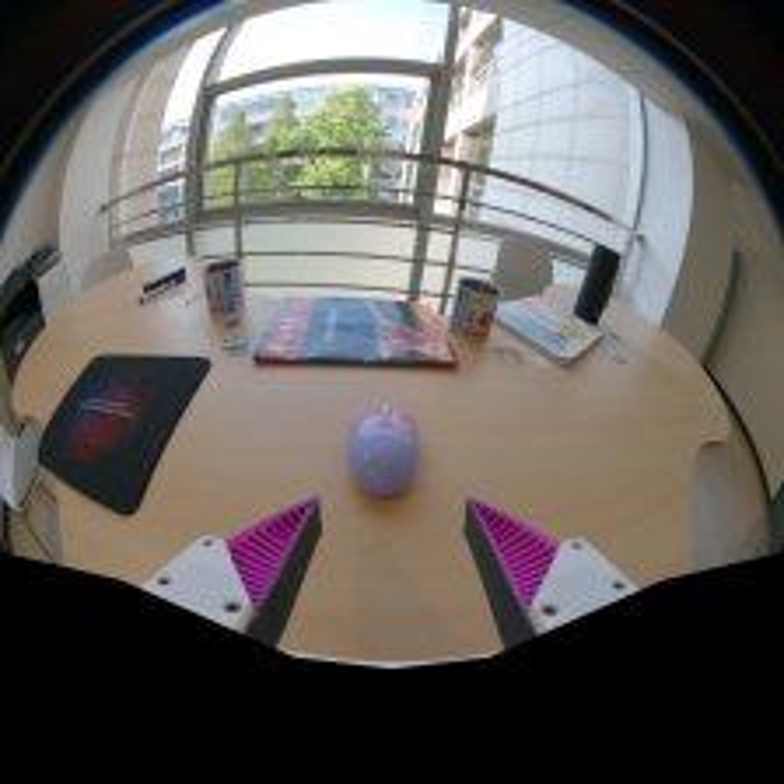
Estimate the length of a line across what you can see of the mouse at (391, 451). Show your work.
Real span: about 5.9 cm
Endpoints: (348, 451), (418, 451)
Span in pixels = 418 - 348 = 70 px
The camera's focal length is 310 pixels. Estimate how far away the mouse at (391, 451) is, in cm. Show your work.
Depth = focal length * real span / span in pixels = 310 * 5.9 / 70 = 26.1 cm
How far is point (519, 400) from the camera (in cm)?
37.9
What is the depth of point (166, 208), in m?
1.327
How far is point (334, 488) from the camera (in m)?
0.254
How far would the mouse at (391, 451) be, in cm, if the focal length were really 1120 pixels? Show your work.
Depth = focal length * real span / span in pixels = 1120 * 5.9 / 70 = 94.4 cm
